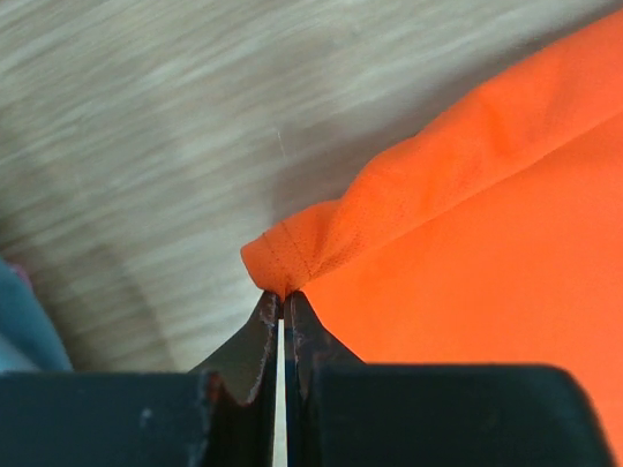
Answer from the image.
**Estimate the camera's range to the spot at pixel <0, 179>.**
Looks like 19.0 cm.

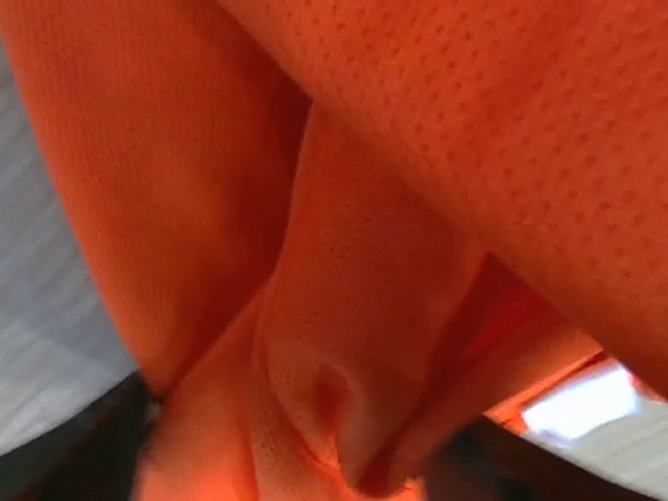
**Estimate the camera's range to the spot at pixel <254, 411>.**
Looks like 12.0 cm.

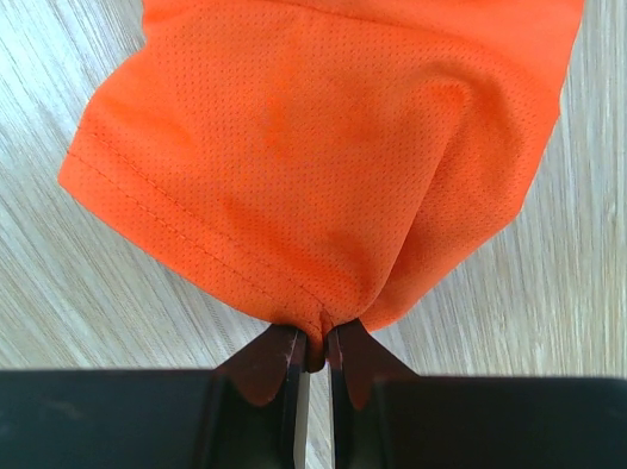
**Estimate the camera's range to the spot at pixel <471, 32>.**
Looks like 11.8 cm.

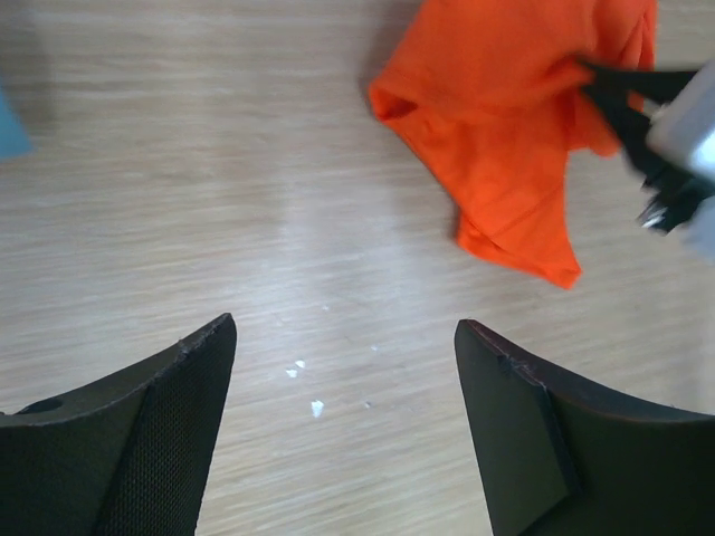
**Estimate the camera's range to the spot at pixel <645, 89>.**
Looks like 22.2 cm.

